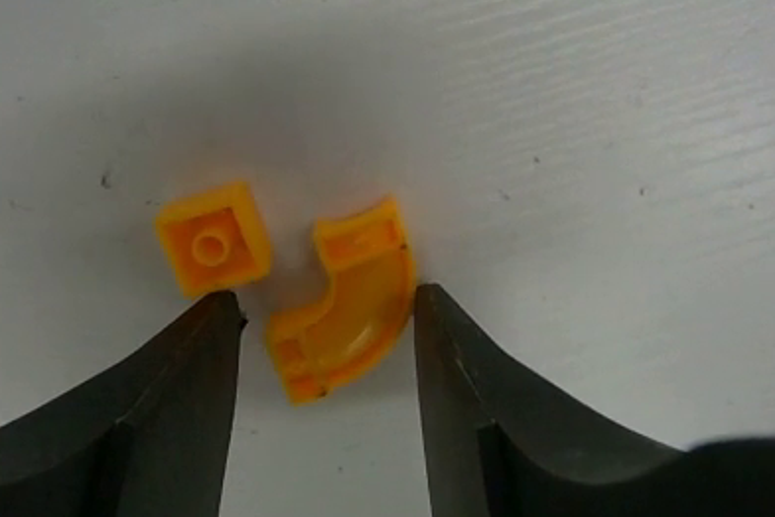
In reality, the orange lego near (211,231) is 1.8 centimetres wide.
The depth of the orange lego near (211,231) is 13.7 centimetres.
